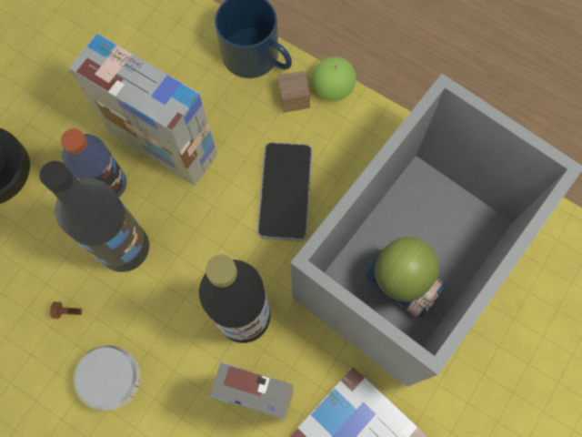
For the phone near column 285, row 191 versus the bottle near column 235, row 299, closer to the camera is the bottle.
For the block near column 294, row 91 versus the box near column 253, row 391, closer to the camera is the box.
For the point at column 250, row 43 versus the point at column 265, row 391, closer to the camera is the point at column 265, row 391.
